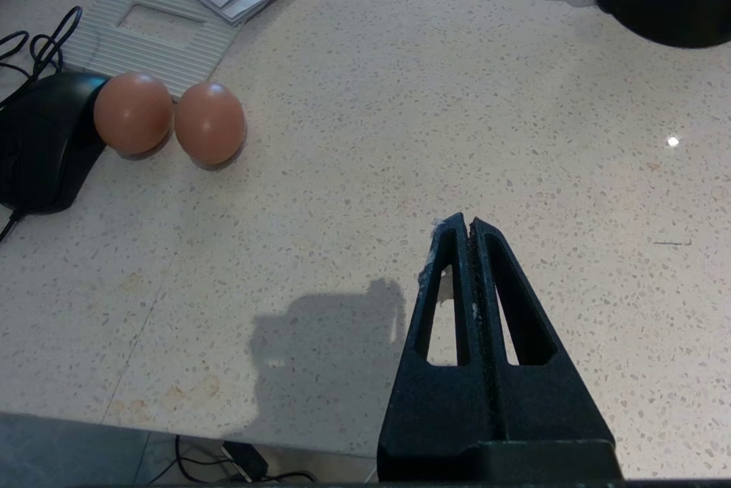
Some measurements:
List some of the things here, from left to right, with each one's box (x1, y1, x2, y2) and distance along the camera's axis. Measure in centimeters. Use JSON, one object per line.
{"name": "white ridged plastic panel", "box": [63, 0, 240, 98], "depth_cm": 35.5}
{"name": "brown egg", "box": [93, 73, 174, 155], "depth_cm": 29.7}
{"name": "brown egg", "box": [175, 82, 246, 165], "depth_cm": 29.3}

